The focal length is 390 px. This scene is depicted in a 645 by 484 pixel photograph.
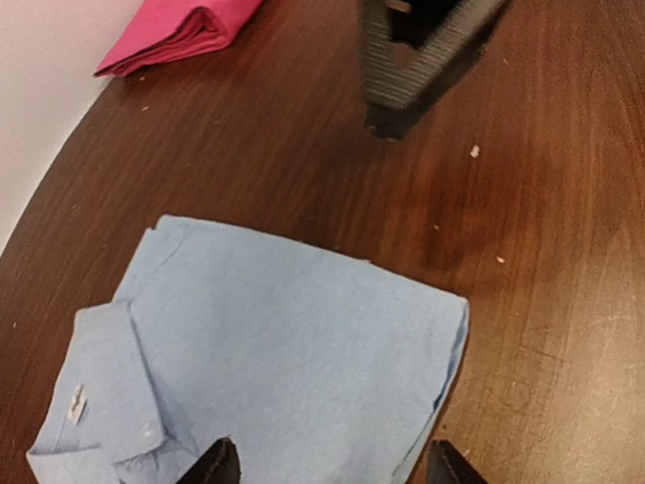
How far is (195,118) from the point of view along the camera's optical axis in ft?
1.134

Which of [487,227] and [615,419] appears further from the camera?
[487,227]

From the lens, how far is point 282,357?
178 mm

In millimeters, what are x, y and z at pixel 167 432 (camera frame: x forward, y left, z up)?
(172, 81, -98)

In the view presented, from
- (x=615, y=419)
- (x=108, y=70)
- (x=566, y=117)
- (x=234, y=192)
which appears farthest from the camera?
(x=108, y=70)

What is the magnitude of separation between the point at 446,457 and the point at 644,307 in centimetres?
15.9

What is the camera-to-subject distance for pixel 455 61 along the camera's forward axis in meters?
0.113

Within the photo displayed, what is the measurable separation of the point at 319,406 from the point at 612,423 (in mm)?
144

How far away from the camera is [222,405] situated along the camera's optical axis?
0.570ft

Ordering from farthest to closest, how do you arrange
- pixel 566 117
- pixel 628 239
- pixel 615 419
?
1. pixel 566 117
2. pixel 628 239
3. pixel 615 419

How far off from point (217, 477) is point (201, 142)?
0.299 m

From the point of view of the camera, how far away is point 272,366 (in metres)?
0.177

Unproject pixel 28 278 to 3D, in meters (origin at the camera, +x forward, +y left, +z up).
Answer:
(0.335, 0.321, -0.035)

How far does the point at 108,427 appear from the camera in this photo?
0.563 ft

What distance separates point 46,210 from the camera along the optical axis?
1.251ft

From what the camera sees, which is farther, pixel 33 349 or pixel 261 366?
pixel 33 349

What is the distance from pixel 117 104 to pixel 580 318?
530mm

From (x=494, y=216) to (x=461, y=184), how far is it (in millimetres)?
30

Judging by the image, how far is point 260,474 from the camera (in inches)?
5.98

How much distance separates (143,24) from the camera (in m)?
0.460

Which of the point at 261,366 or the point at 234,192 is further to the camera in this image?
the point at 234,192

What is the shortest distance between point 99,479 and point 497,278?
24.9 centimetres

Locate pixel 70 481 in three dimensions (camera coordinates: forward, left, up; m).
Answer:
(0.169, 0.156, -0.143)
